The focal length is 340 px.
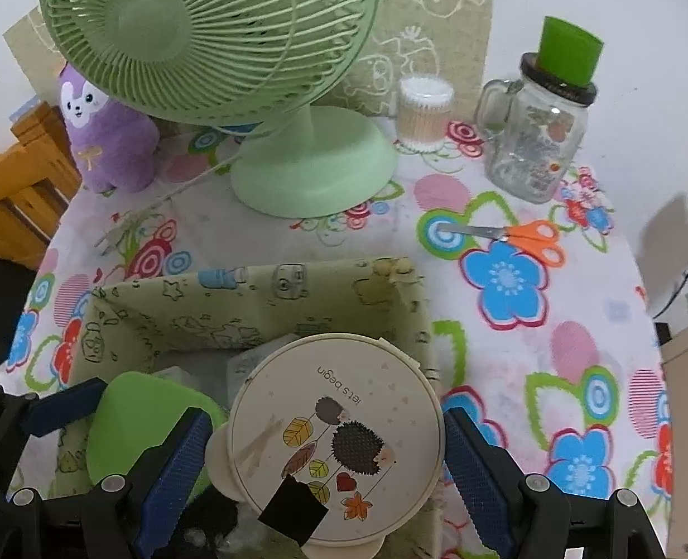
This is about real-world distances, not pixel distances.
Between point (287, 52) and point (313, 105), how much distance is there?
0.250 metres

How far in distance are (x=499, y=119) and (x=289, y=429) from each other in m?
0.332

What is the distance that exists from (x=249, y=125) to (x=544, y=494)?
17.04 inches

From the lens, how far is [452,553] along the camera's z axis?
0.542ft

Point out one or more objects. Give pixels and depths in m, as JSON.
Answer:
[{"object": "flowered tablecloth", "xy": [523, 286], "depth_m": 0.264}]

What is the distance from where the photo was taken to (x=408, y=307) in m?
0.159

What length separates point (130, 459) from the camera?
122mm

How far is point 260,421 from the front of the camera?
4.04 inches

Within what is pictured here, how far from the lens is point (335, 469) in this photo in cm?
9.6

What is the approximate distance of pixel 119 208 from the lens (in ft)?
1.147

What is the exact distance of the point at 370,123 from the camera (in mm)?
349

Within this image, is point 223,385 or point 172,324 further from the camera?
point 223,385

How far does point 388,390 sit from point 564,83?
0.272 metres

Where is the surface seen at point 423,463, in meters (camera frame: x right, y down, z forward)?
(0.027, 0.058, 0.097)

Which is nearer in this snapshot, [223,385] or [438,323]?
[223,385]

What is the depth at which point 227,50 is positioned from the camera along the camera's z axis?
139 millimetres

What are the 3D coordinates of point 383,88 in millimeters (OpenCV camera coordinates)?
(49, -232, 368)

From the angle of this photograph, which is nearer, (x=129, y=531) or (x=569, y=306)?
(x=129, y=531)
